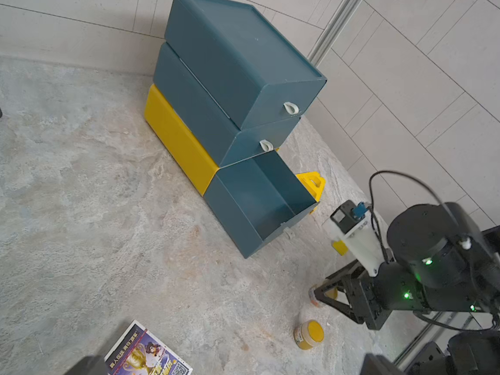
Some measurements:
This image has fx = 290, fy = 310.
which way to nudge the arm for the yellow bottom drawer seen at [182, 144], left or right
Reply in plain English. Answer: That's left.
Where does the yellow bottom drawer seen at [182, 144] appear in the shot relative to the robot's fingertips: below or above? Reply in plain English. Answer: In the shot, the yellow bottom drawer seen at [182, 144] is above the robot's fingertips.
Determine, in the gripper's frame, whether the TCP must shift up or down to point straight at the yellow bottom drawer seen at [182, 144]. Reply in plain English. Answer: Go down.
